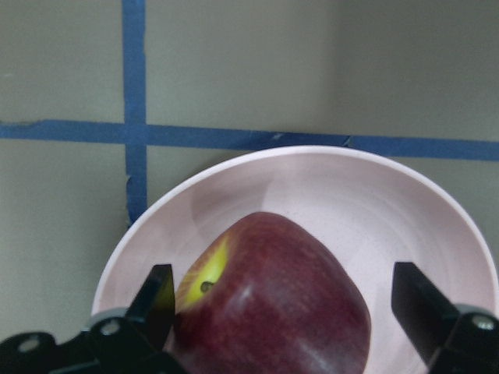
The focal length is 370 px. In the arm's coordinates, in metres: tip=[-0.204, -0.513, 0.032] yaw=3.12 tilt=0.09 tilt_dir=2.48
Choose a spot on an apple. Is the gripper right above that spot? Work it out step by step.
Apple: pixel (269, 304)
Spot straight below the gripper: (282, 274)
Gap right in the picture ≈ -0.009 m
Gap up in the picture ≈ 0.010 m (measured in the arm's xy plane; from this camera angle, the point appears below the landing spot)
Picture right, in the arm's axes = (cos(yaw), sin(yaw)) = (cos(3.12), sin(3.12)) = (-1.000, 0.022)
Picture up, in the arm's axes = (-sin(yaw), cos(yaw)) = (-0.022, -1.000)
Move = gap right * picture right + gap up * picture up = -0.009 * (-1.000, 0.022) + 0.010 * (-0.022, -1.000) = (0.009, -0.010) m
Goal = tip + move = (-0.204, -0.513) + (0.009, -0.010) = (-0.195, -0.523) m
Length of the move = sqrt(0.009^2 + (-0.010)^2) = 0.013 m
Lined up (within 0.02 m)? 0.013 < 0.02, so yes
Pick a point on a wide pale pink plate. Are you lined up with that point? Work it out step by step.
Wide pale pink plate: pixel (378, 214)
Spot straight below the gripper: (282, 274)
Gap right in the picture ≈ 0.052 m
Gap up in the picture ≈ 0.017 m
Picture right, in the arm's axes = (cos(yaw), sin(yaw)) = (cos(3.12), sin(3.12)) = (-1.000, 0.022)
Picture up, in the arm's axes = (-sin(yaw), cos(yaw)) = (-0.022, -1.000)
Move = gap right * picture right + gap up * picture up = 0.052 * (-1.000, 0.022) + 0.017 * (-0.022, -1.000) = (-0.052, -0.016) m
Goal = tip + move = (-0.204, -0.513) + (-0.052, -0.016) = (-0.256, -0.529) m
Length of the move = sqrt((-0.052)^2 + (-0.016)^2) = 0.054 m
Lined up (within 0.02 m)? 0.054 >= 0.02, so no
